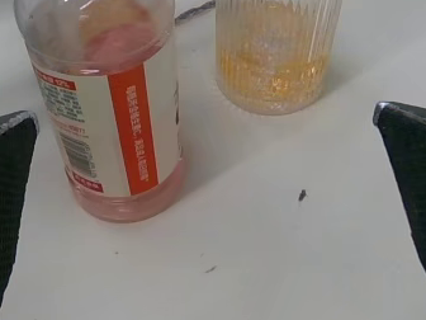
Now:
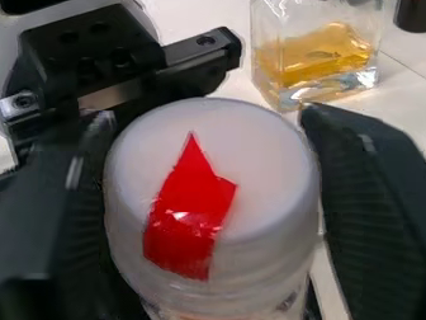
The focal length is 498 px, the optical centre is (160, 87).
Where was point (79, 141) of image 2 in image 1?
on the gripper
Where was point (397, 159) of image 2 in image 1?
on the gripper
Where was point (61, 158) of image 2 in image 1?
on the gripper
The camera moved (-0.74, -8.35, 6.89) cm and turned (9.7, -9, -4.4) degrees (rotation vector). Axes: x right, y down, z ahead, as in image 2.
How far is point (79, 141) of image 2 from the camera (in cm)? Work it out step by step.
In image 1: it moves with the camera, so can't triangulate
Depth by eye ≈ 7.8 cm
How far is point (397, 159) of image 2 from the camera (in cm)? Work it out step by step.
In image 1: it moves with the camera, so can't triangulate
Depth by eye ≈ 7.1 cm
